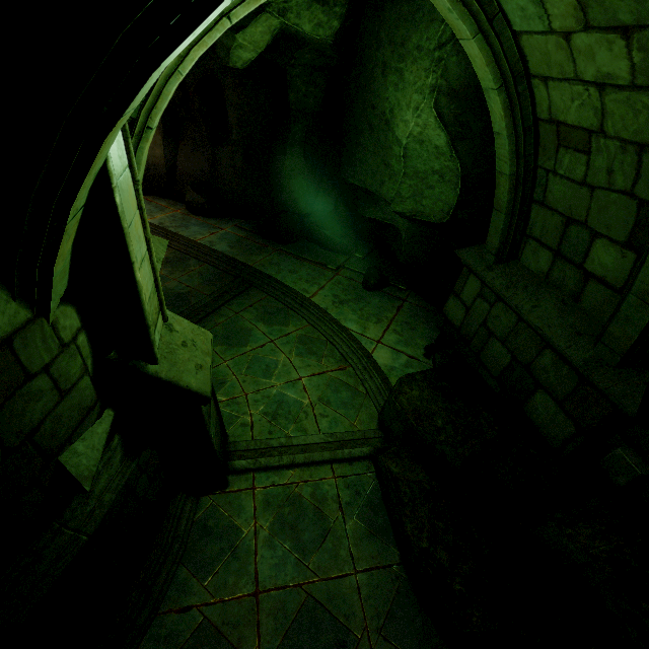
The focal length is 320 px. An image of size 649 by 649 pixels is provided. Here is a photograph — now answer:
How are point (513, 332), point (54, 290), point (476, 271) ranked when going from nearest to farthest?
point (54, 290), point (513, 332), point (476, 271)

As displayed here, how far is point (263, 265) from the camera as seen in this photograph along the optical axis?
9031 millimetres

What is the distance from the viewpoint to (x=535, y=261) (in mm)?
5523

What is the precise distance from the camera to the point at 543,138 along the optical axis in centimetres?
453

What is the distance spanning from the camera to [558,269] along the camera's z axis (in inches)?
201

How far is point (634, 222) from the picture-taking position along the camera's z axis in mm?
3779

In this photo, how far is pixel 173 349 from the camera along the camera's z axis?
3.26 m

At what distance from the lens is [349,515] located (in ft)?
15.0

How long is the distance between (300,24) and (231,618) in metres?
7.97

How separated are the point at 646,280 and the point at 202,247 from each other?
9.21 m

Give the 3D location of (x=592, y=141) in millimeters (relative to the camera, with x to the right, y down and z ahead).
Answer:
(3159, -2156, 3822)

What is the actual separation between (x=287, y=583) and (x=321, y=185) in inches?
367

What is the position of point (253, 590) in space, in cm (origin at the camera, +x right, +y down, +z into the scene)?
(-83, 311, 379)

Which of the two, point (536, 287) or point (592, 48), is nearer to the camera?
point (592, 48)

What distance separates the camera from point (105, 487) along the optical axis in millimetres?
2771

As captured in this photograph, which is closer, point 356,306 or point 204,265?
point 356,306

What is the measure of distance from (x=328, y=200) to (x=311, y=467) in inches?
312

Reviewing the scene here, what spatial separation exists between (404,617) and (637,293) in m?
4.61

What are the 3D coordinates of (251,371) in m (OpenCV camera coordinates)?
(-1.42, 0.92, 6.35)

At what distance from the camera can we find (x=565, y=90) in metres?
3.72

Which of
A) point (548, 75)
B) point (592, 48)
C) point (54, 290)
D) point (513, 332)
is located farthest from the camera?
point (513, 332)

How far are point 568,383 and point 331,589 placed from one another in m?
4.34

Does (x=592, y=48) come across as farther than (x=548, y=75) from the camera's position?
No
